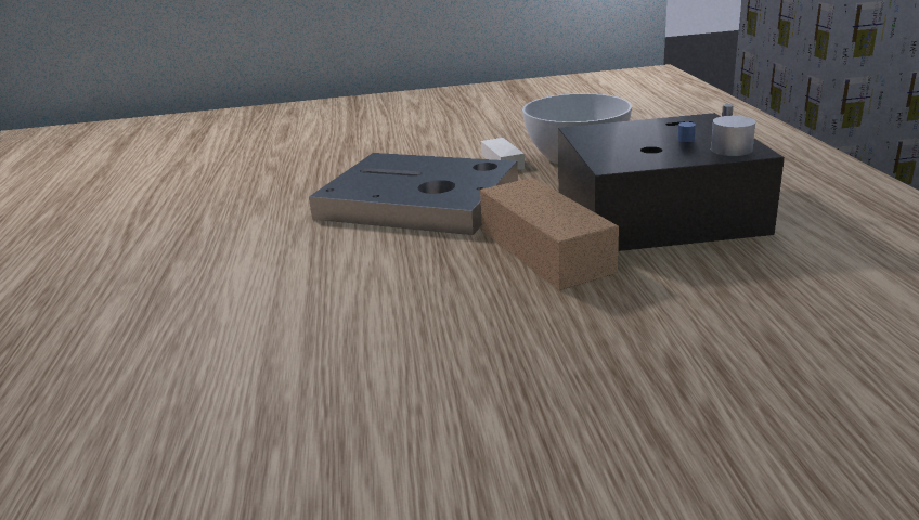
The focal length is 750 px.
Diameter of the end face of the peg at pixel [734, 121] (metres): 0.031
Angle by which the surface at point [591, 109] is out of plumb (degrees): 15
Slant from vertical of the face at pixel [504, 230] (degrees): 0
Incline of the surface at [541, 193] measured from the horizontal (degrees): 0
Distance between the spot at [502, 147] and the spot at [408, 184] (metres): 0.144
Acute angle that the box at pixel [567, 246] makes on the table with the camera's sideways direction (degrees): 65
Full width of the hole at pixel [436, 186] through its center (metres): 0.034
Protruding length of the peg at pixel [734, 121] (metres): 0.023
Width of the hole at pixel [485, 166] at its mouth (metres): 0.024
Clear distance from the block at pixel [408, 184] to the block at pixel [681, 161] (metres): 0.047
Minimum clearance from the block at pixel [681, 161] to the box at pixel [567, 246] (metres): 0.005
